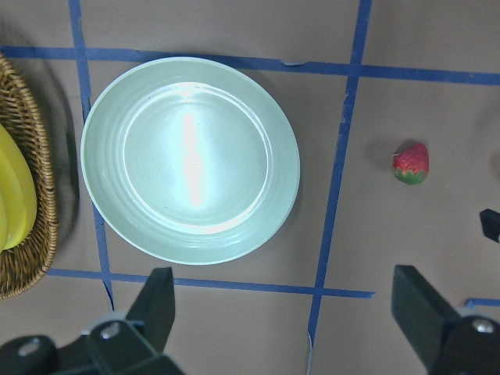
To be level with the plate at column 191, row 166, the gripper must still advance 19 cm.
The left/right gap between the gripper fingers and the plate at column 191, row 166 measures 8 cm left.
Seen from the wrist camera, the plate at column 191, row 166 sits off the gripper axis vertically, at 2 cm up.
